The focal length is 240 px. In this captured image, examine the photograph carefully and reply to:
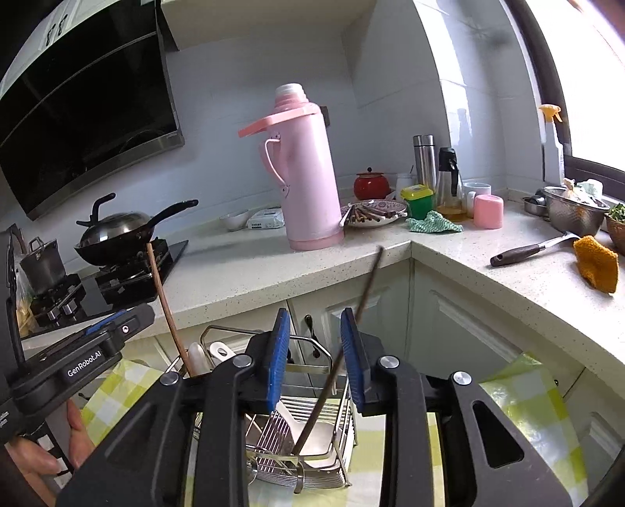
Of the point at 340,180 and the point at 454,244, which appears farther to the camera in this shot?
the point at 340,180

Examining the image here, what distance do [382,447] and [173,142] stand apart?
997 millimetres

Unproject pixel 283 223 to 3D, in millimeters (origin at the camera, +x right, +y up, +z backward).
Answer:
(-96, 106, -740)

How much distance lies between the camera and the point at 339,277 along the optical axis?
45.4 centimetres

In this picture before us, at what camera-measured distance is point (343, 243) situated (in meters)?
0.536

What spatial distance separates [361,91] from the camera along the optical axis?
82.7 cm

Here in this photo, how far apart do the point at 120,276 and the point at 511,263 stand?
912 millimetres

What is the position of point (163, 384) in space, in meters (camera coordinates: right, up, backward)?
(-0.053, -0.044, -0.063)

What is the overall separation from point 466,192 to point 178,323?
711 millimetres

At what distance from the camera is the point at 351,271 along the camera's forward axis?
1.502ft

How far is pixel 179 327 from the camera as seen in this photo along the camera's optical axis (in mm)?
385

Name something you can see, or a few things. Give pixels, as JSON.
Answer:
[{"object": "wire utensil basket", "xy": [344, 421]}, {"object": "darker chopstick", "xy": [368, 286]}]

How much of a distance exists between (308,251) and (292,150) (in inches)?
8.58

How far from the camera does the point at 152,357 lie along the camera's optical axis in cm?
40.8

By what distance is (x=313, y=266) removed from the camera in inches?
17.93

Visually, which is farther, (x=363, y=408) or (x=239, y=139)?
(x=239, y=139)

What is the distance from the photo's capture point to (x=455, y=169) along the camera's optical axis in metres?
0.465

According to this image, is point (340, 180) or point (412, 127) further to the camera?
point (340, 180)
